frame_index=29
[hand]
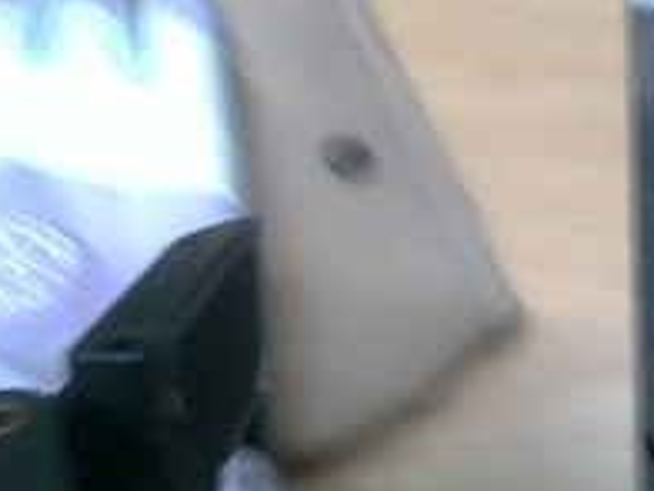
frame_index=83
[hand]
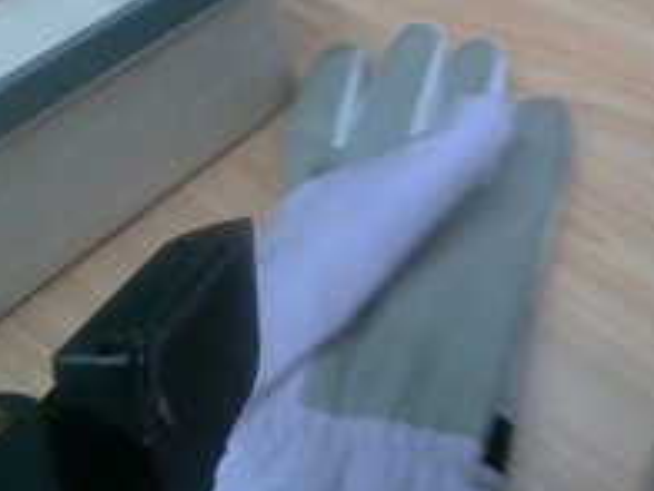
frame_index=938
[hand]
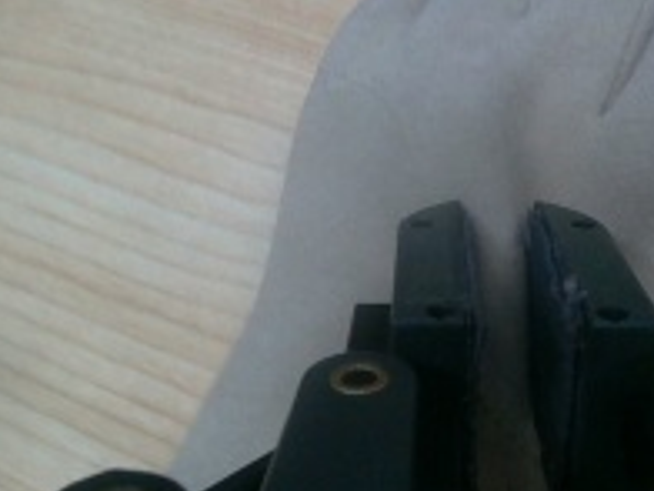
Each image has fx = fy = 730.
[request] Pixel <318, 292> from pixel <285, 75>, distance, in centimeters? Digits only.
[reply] 6.7
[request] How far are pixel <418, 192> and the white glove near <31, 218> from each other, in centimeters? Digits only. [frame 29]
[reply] 10.8
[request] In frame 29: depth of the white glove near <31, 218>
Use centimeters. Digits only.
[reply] 18.4
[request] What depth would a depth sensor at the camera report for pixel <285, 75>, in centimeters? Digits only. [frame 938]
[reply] 17.1
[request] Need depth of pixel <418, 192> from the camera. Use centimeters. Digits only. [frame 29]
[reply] 22.7
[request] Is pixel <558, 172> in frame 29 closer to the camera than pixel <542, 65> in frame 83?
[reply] Yes
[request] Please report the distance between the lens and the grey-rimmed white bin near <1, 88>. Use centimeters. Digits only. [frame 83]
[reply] 22.1
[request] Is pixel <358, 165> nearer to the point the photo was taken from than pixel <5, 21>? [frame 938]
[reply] Yes
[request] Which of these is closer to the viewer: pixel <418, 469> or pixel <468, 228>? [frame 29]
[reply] pixel <418, 469>
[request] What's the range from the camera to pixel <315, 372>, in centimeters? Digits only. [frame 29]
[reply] 18.9
